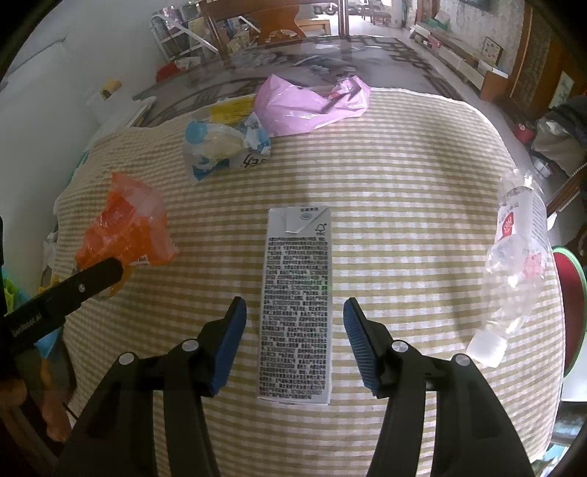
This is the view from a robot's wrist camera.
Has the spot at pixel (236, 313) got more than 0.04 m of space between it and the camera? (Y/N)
Y
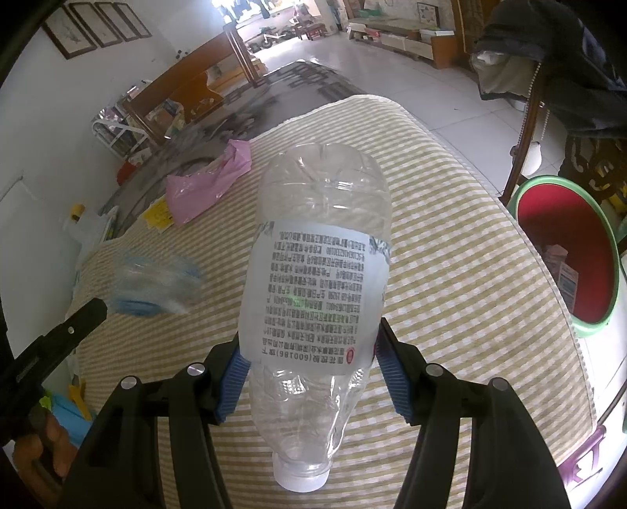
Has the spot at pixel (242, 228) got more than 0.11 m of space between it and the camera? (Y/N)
Y
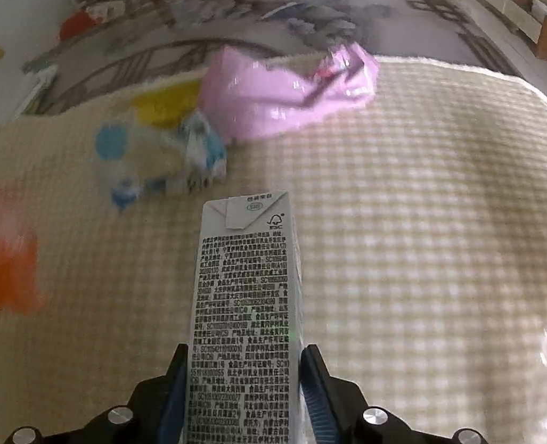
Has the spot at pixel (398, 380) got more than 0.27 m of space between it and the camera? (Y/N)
N
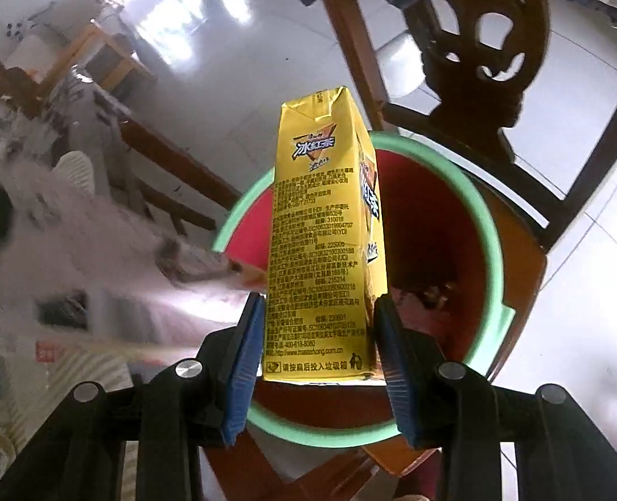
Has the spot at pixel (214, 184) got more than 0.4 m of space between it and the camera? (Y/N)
Y
